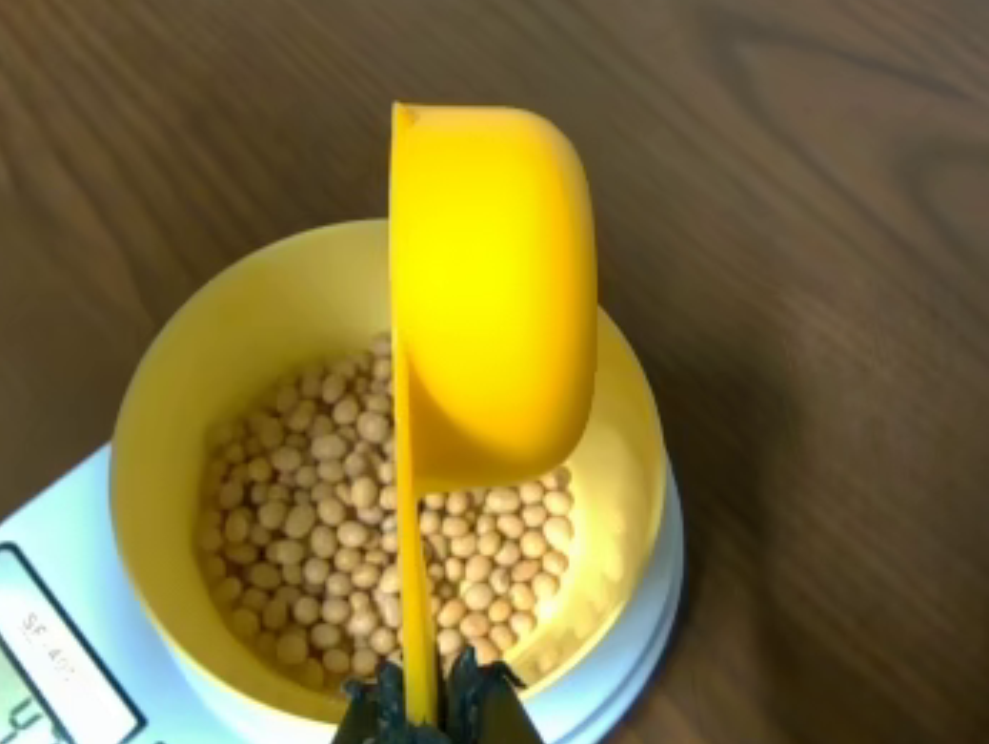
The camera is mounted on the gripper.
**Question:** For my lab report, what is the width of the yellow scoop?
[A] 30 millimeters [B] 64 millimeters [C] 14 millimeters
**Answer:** [A] 30 millimeters

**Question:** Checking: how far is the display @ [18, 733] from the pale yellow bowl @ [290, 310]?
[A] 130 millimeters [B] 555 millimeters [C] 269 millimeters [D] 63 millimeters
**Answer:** [A] 130 millimeters

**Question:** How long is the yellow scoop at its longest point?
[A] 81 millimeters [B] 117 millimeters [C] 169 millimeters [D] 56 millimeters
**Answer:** [D] 56 millimeters

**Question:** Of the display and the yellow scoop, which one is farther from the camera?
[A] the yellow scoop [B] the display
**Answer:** [B] the display

